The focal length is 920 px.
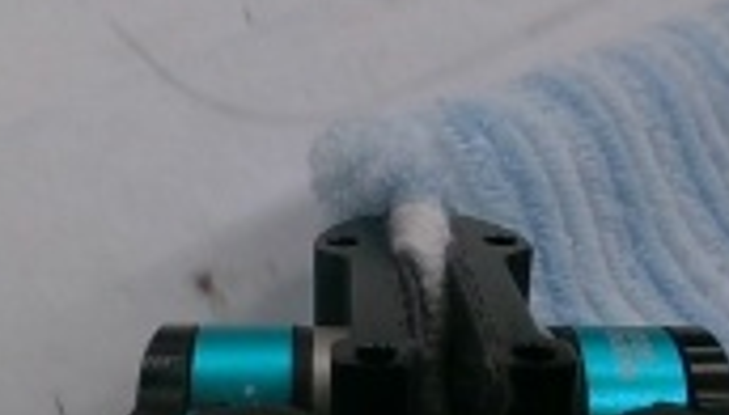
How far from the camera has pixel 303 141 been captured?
0.153m

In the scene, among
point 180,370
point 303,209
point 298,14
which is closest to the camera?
point 180,370

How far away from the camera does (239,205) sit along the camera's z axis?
0.142m

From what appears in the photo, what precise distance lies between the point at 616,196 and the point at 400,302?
0.235 feet

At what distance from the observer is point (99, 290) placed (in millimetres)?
127

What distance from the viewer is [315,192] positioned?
14.3 cm

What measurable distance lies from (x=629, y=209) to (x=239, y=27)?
2.94 inches

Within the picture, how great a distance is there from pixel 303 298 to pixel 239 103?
0.130 feet

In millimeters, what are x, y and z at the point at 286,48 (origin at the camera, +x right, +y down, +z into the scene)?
(-14, -28, 166)

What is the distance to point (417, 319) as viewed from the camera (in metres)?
0.092

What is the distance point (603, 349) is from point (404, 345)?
0.72 inches

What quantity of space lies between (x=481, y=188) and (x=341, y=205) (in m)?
0.021

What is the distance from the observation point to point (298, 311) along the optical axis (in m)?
0.130

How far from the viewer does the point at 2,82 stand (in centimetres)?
14.7

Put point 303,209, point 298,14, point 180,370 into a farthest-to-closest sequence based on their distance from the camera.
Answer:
point 298,14 > point 303,209 > point 180,370

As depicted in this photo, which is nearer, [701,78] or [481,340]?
[481,340]

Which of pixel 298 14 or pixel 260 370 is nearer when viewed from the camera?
pixel 260 370

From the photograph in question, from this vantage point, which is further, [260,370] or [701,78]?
[701,78]

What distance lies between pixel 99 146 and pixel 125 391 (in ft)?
0.140

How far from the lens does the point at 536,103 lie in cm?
15.7

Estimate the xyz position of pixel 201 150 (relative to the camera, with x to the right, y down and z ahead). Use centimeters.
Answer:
(-2.6, -0.9, 14.7)

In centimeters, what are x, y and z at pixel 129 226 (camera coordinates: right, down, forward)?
(-3.5, 0.3, 13.5)

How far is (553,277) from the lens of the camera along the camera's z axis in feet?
0.452
